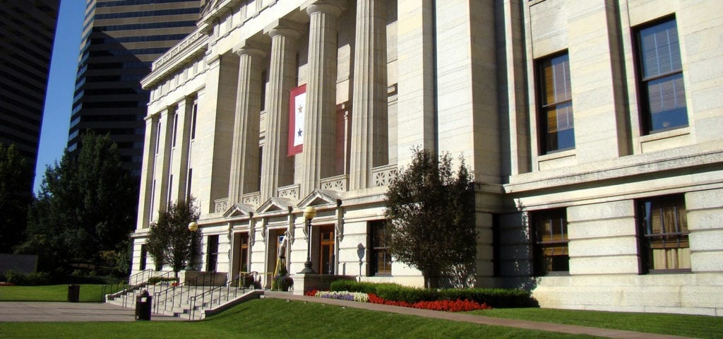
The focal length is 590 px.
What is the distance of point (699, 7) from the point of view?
18.7 meters

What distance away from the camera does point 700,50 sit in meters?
18.5

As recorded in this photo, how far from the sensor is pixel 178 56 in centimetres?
5606

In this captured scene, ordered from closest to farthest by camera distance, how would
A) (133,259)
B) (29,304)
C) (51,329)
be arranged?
1. (51,329)
2. (29,304)
3. (133,259)

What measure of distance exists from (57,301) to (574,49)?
3245cm

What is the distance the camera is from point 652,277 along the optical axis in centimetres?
1858

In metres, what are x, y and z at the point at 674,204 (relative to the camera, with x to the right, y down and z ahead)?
(9.90, 1.10, 18.67)

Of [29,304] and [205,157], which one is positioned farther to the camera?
[205,157]

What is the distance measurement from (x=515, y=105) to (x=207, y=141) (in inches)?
1096

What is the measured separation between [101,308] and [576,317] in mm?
25024

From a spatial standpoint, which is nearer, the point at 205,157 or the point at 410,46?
the point at 410,46

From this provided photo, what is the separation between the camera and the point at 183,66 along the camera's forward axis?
55.9 metres

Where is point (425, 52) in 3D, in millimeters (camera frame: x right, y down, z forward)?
(2874, -5256, 26578)

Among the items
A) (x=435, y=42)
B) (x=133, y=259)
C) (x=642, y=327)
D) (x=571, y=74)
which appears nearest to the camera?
(x=642, y=327)

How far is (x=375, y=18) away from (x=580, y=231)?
16.1m

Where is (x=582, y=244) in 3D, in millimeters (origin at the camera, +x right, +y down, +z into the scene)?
(7737, 2637, 20719)

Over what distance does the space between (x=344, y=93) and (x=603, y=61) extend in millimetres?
17703

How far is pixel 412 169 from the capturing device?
23.3 m

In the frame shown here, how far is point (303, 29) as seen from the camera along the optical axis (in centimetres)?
3897

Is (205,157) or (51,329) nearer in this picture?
(51,329)

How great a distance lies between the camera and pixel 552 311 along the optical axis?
18828 mm

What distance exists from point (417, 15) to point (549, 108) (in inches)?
303

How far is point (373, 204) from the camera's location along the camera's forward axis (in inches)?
1097
